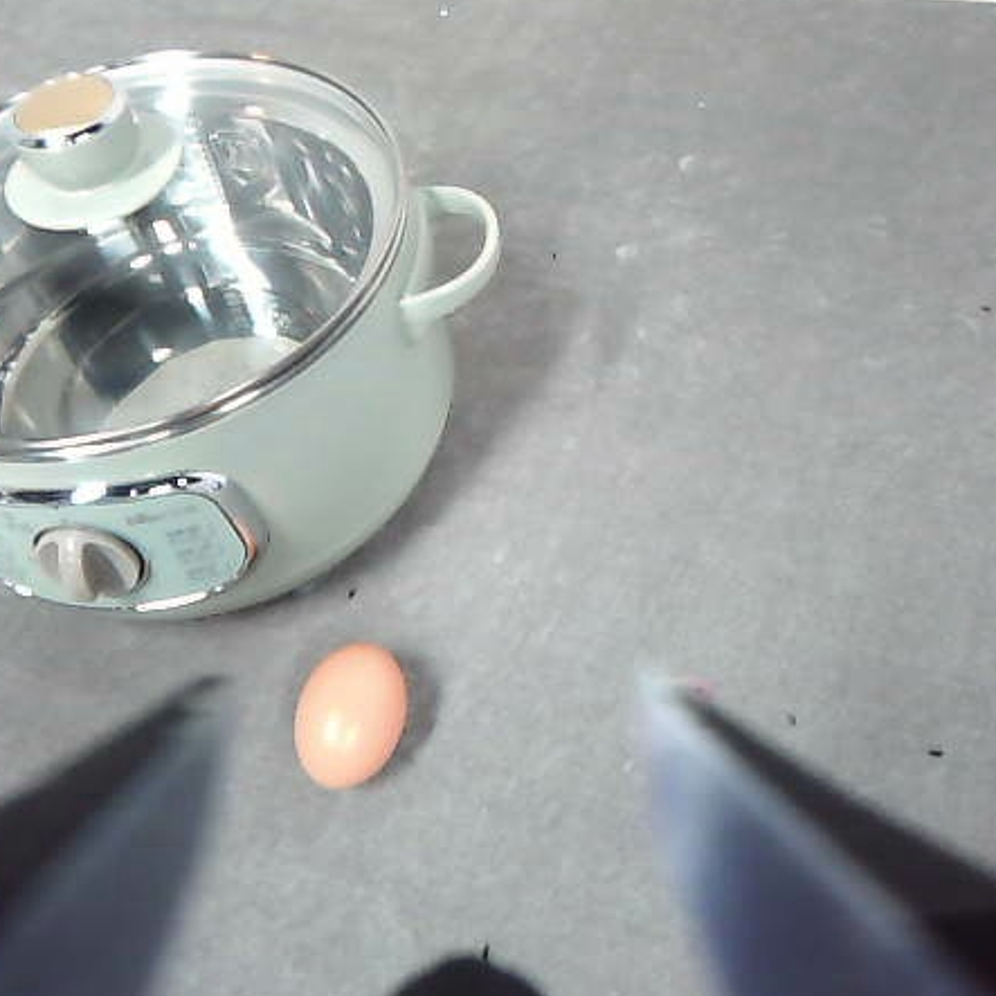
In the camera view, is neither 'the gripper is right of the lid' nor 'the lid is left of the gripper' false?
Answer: Yes.
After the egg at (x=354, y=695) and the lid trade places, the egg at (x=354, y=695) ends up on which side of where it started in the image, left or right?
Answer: Left.
